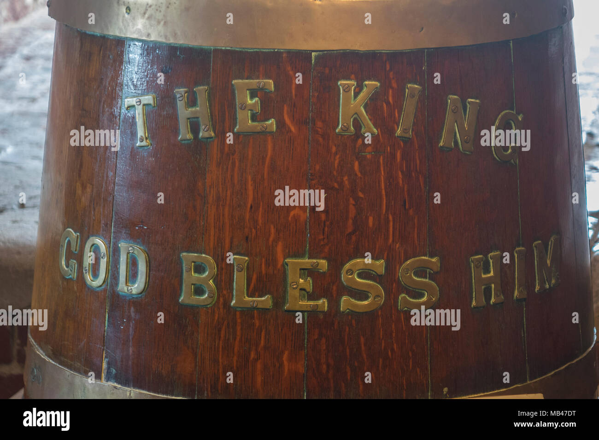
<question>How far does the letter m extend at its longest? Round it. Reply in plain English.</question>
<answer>The span of the letter m along its longest direction is 8 cm.</answer>
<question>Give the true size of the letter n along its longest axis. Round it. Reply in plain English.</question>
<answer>Measured end to end, the letter n is approximately 6 cm.</answer>
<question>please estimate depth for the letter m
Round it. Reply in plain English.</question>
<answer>The estimated depth of the letter m from the camera is 143 cm.</answer>
